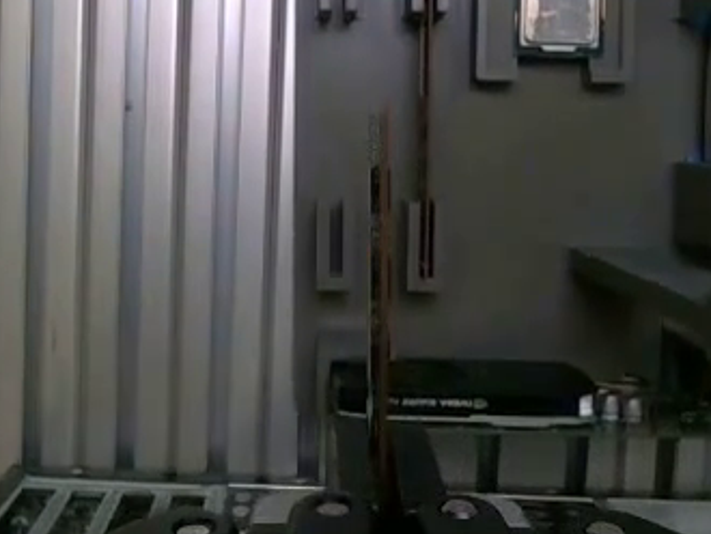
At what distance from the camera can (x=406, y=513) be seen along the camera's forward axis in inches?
4.97

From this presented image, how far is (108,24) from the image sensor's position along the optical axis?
34.2cm

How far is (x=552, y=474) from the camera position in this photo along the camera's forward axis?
1.272 feet

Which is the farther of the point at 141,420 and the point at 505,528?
the point at 141,420

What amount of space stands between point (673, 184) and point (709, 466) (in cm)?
12.8

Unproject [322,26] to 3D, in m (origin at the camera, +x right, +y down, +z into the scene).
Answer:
(-0.014, -0.099, 0.343)

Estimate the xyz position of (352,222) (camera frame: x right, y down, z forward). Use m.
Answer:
(-0.002, -0.018, 0.342)

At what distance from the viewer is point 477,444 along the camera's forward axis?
15.01 inches

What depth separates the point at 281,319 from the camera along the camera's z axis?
14.39 inches

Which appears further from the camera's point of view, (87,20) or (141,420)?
(141,420)

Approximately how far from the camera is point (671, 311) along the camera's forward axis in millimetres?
272

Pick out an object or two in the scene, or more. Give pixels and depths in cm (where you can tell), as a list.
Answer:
- ram (378,280)
- grey parts holder (511,194): 35.9 cm

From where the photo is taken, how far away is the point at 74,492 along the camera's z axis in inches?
13.77

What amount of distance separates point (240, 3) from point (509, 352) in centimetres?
18.5

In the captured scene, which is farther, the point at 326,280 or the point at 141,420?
the point at 141,420

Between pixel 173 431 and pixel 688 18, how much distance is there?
0.907 ft

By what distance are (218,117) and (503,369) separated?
153 millimetres

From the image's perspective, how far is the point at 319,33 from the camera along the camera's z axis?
34.3 centimetres
